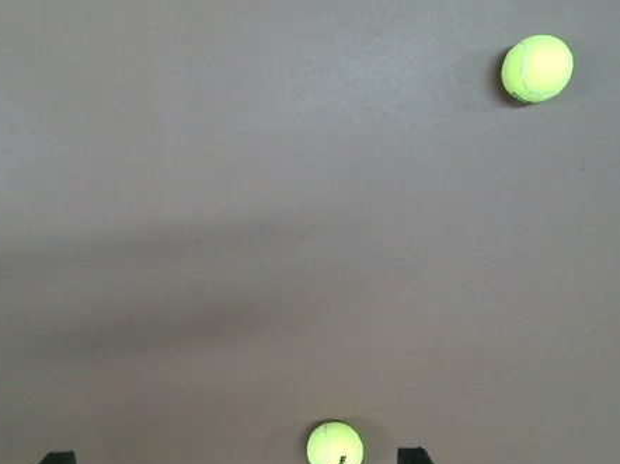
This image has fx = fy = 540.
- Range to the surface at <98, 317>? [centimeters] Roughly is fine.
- The estimated depth of the surface at <98, 317> from the camera is 66 centimeters.
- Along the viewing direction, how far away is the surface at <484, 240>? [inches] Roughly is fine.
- The range from the camera to the surface at <484, 240> is 25 inches.
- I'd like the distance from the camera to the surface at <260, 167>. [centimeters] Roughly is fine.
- The camera is separated from the surface at <260, 167> by 63 centimeters.
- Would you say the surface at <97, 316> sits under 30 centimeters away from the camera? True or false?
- false
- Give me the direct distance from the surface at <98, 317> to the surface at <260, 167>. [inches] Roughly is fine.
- The surface at <98, 317> and the surface at <260, 167> are 11 inches apart.
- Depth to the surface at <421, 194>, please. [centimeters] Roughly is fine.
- Along the camera's viewing axis, the surface at <421, 194> is 64 centimeters out.
